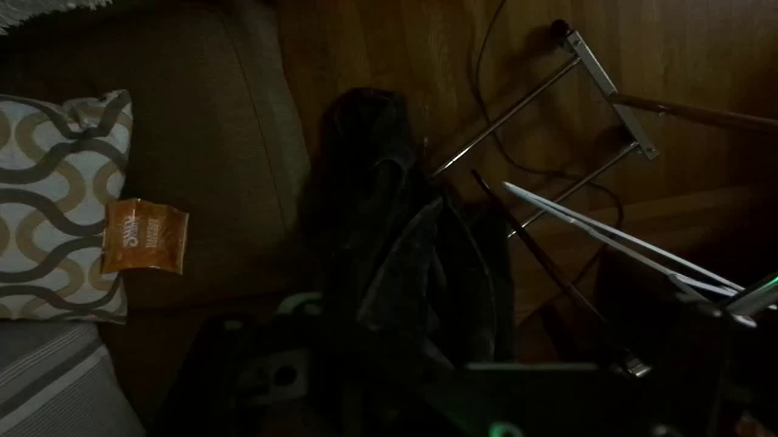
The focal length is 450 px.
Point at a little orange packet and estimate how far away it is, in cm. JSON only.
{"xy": [146, 236], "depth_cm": 81.9}
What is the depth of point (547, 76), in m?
1.160
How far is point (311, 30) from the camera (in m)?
1.152
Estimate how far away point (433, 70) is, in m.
1.171
